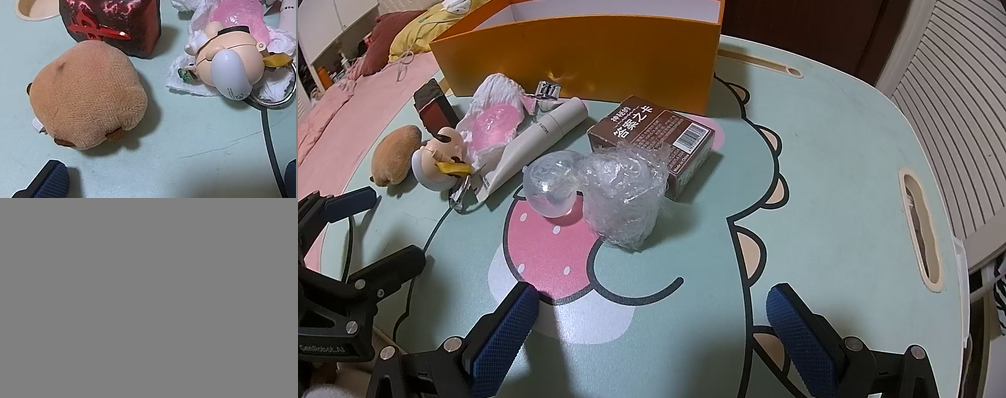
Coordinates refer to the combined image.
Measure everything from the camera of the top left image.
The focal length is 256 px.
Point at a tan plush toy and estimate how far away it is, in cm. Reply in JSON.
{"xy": [90, 97], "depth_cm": 9.7}
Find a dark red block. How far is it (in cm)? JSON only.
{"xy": [111, 16], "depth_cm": 12.4}
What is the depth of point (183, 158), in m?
0.12
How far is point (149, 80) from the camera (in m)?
0.14
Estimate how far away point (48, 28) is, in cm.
17.1
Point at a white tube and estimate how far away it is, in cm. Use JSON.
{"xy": [295, 27], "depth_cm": 14.4}
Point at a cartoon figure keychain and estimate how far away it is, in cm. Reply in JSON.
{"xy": [229, 60], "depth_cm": 10.6}
